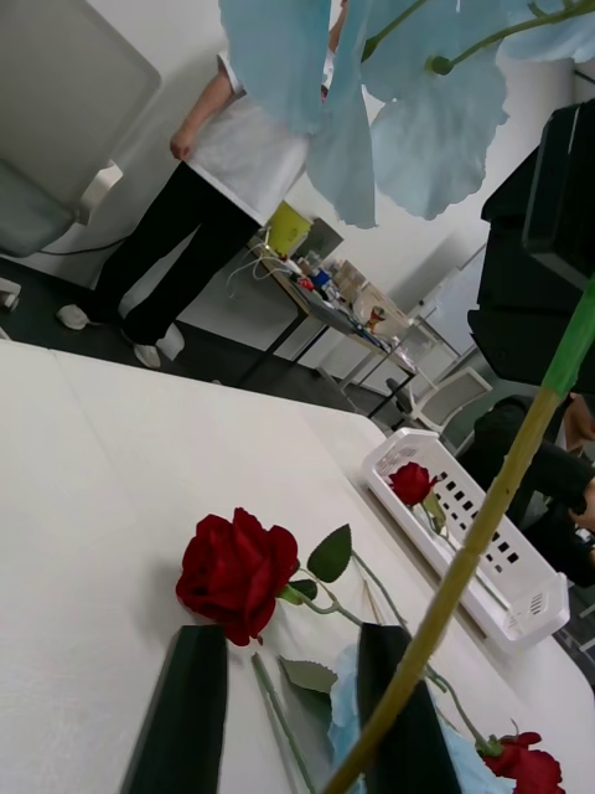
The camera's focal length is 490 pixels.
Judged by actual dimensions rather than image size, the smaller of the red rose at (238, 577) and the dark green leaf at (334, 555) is the dark green leaf.
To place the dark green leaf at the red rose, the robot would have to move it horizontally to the left in the image.
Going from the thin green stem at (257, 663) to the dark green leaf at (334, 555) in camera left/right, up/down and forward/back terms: 6.4 cm right, 6.7 cm up and 5.5 cm forward.
